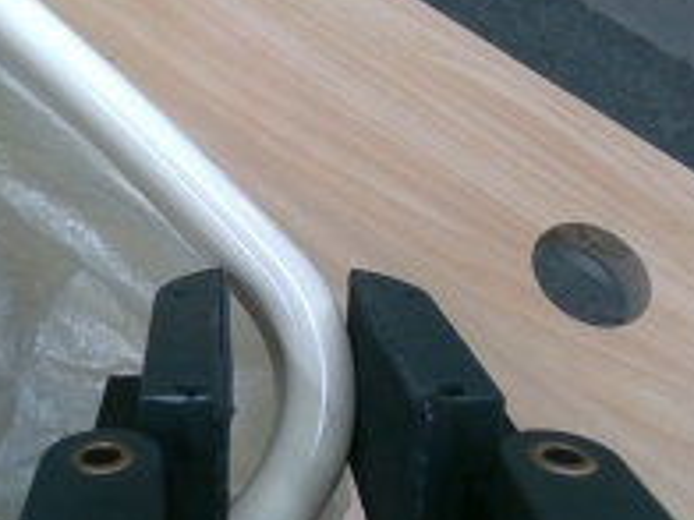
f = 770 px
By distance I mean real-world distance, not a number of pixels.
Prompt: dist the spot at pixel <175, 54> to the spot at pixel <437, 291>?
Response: About 6.3 inches, straight-line.

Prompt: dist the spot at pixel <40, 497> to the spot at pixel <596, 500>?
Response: About 1.8 inches, straight-line.

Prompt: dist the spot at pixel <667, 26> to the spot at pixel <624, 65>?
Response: About 5.7 inches, straight-line.

